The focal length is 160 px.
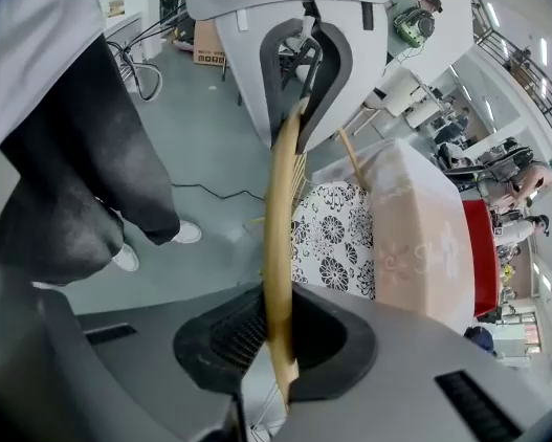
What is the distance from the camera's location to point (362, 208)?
0.443 m

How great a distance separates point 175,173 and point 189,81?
896mm

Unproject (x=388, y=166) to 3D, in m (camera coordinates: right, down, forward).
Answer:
(0.301, -0.141, 0.353)

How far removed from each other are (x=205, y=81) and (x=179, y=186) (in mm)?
989

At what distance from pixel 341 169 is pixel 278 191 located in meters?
0.517

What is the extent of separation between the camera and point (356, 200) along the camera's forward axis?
43.7cm

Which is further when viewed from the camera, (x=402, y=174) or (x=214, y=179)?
(x=214, y=179)

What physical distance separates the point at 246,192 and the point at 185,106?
2.614 feet

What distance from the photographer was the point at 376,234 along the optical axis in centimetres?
38.6

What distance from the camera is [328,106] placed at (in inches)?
3.20

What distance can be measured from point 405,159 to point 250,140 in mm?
901

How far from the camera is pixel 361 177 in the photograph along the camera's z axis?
0.445 m

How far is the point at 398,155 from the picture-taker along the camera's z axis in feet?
1.064

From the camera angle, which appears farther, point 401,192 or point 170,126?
point 170,126

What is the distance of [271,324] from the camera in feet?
0.301

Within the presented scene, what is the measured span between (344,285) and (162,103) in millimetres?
1477

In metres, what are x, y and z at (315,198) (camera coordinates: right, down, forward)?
(0.102, -0.057, 0.393)

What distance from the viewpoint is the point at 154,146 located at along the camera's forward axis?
0.750 m

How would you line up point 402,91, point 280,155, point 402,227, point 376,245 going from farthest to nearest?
point 402,91, point 376,245, point 402,227, point 280,155

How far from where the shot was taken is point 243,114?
99.1 centimetres

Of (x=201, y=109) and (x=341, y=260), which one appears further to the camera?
(x=201, y=109)

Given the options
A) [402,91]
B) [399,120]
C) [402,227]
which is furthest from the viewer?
[399,120]

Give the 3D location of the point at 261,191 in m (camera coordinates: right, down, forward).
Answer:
(-0.086, -0.173, 0.904)
